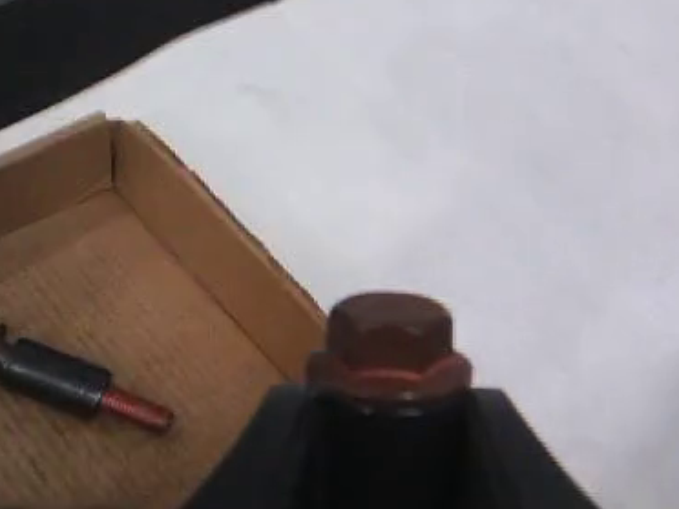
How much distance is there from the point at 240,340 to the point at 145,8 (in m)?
0.178

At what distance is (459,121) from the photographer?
43.7 centimetres

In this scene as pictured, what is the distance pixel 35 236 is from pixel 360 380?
10.62 inches

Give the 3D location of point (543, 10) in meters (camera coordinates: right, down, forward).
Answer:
(0.115, -0.138, 0.498)

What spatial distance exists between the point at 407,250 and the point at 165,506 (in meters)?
0.146

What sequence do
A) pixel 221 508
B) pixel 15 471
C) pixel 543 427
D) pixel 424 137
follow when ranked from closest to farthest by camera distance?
pixel 221 508 < pixel 15 471 < pixel 543 427 < pixel 424 137

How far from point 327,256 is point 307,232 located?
1.4 cm

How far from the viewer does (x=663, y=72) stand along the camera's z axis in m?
0.496

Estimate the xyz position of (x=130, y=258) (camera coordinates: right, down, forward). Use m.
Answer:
(-0.080, 0.001, 0.352)

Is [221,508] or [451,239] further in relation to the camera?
[451,239]

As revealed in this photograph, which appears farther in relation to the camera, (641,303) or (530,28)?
(530,28)

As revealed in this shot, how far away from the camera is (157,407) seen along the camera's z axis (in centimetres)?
31.7

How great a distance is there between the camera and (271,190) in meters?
0.386

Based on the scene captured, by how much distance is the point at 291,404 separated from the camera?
0.359ft

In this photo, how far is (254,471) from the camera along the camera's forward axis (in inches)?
3.66

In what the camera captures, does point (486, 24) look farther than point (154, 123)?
Yes

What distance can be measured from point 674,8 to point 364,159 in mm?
250

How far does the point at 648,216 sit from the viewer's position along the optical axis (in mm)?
435

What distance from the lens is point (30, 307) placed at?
33.2 centimetres

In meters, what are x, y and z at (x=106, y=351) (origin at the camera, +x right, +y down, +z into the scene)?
(-0.083, 0.034, 0.330)

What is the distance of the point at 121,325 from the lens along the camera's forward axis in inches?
13.26

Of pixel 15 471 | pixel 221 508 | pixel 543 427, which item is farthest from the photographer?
pixel 543 427

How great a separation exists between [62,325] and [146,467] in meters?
0.061
